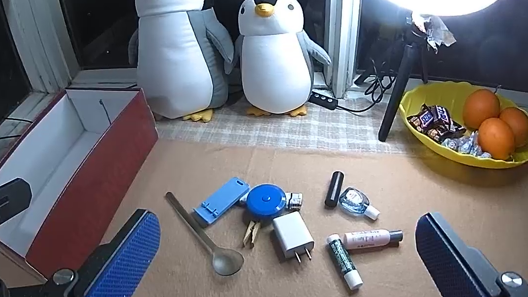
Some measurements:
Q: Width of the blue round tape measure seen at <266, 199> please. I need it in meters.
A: 0.050 meters
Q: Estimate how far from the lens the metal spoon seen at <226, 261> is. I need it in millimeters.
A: 321 millimeters
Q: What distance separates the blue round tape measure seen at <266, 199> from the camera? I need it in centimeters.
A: 37.1 centimeters
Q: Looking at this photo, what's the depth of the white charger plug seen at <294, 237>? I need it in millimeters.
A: 330 millimeters
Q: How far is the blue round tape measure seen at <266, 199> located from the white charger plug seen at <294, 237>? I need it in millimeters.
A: 64 millimeters
